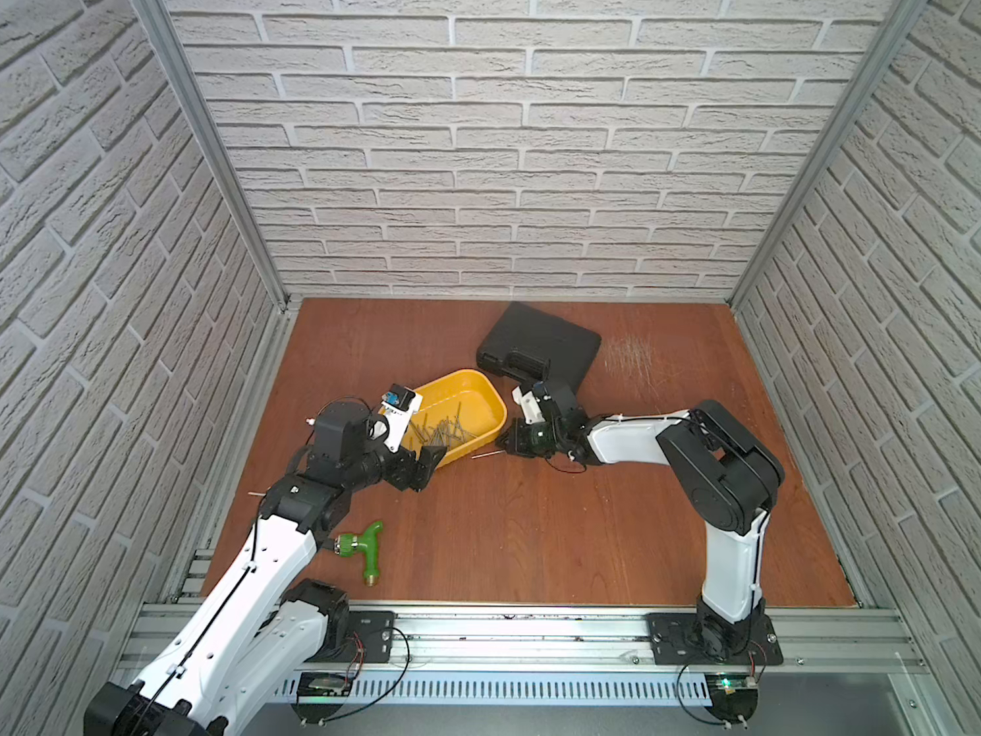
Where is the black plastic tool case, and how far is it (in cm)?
(528, 344), 108.6 cm
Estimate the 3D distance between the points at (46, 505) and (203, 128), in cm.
67.7
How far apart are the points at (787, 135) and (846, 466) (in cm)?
64.4
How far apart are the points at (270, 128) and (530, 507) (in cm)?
88.3
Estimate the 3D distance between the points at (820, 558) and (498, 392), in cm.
64.6
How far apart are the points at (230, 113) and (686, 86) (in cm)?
84.7
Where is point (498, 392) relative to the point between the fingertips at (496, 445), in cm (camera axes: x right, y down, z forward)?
0.4, -10.8, 0.6
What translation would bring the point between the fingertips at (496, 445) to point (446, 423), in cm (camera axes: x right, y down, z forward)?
-10.4, -4.1, 2.5
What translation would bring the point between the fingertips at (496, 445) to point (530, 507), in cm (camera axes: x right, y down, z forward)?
6.3, 10.3, -6.9
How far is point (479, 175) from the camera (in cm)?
100.7
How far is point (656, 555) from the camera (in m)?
0.841
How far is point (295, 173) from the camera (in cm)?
100.3
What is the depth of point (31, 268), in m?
0.568
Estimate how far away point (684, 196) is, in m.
1.044
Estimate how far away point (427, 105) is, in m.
0.890
